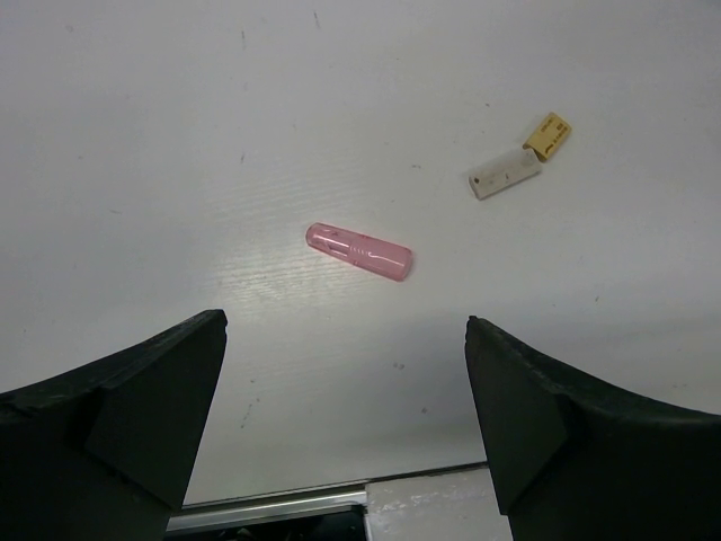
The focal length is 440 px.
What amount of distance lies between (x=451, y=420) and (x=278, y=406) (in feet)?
0.45

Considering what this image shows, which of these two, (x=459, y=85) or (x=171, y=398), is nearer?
(x=171, y=398)

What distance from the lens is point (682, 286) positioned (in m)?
0.34

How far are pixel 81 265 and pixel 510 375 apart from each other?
0.38 meters

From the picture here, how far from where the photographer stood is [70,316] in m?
0.36

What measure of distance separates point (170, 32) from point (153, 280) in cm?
21.3

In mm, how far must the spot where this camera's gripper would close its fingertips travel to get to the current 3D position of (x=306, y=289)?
209

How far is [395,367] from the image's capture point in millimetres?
349

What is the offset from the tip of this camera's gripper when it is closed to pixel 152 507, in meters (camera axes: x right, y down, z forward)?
(-0.041, 0.037, -0.050)

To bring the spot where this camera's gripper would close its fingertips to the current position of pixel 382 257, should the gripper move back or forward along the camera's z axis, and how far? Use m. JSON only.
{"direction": "forward", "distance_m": 0.195}

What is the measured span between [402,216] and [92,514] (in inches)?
11.90

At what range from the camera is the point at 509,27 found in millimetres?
363

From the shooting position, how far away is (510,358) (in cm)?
10.3

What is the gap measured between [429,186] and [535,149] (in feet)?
0.28

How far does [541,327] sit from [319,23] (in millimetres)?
310

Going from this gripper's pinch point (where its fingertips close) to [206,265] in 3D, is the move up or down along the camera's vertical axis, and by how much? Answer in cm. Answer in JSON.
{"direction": "up", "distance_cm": 2.4}

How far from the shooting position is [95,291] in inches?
14.28

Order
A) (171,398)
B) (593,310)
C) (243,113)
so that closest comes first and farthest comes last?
(171,398)
(593,310)
(243,113)

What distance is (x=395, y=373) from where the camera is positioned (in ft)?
1.14

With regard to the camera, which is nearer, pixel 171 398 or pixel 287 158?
pixel 171 398

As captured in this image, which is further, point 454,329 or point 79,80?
point 79,80

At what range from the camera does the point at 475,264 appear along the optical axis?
0.35 metres

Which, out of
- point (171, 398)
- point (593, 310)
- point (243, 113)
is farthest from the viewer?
point (243, 113)

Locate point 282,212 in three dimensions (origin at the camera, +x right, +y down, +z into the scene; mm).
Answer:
(-64, -51, 360)

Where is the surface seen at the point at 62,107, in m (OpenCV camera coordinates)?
(-0.255, -0.143, 0.374)

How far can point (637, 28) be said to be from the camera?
0.36 m

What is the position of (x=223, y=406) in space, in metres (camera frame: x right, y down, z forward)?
(-0.109, 0.105, 0.352)
